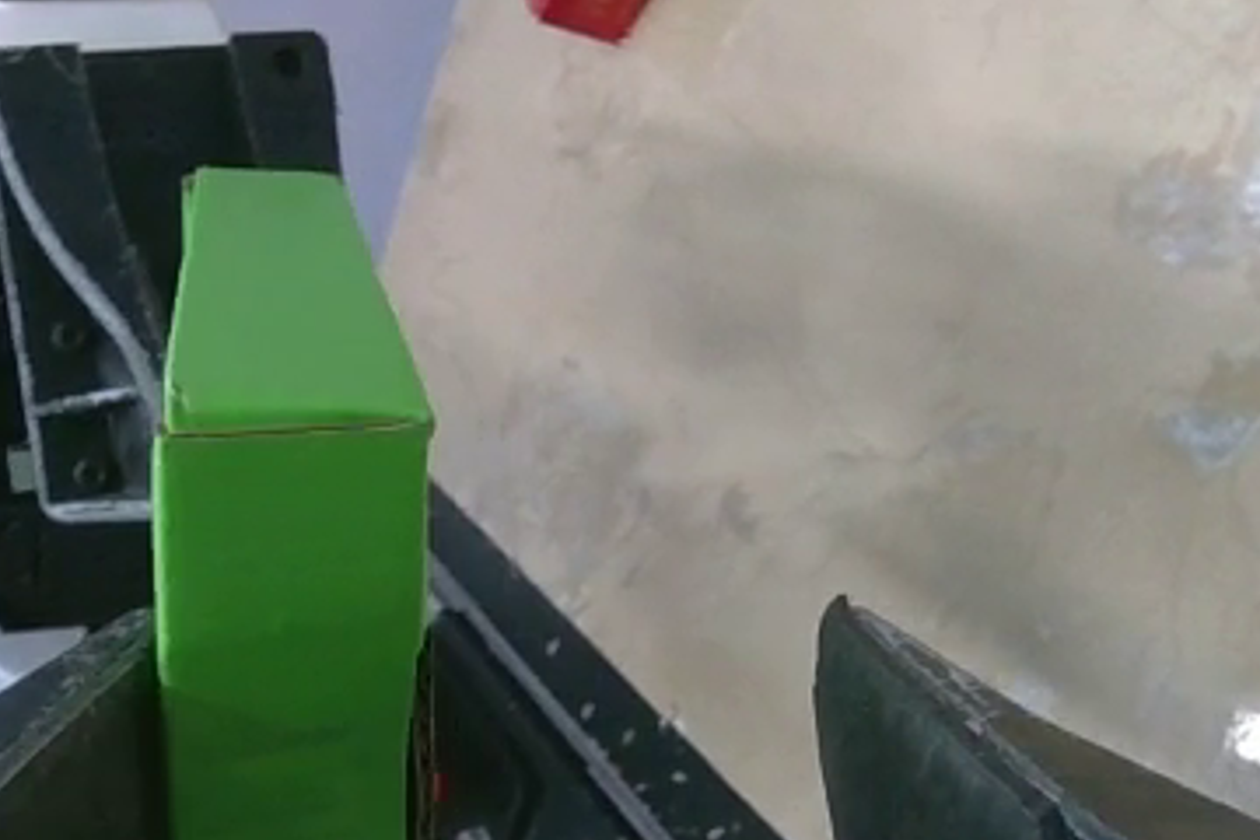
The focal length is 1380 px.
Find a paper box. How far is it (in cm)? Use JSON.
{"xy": [285, 649], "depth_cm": 12.8}
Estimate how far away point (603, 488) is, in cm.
49.9
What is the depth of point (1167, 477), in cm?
28.7
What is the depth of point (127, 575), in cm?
42.0
